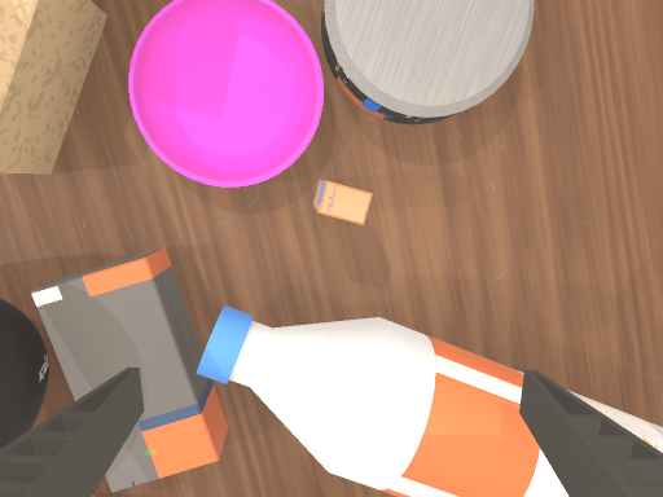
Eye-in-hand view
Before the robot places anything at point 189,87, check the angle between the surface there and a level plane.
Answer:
~0 degrees
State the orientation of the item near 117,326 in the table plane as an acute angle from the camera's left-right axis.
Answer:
~74 degrees
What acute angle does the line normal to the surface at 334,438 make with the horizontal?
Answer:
~59 degrees
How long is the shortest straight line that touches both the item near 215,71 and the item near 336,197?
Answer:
~0.014 metres
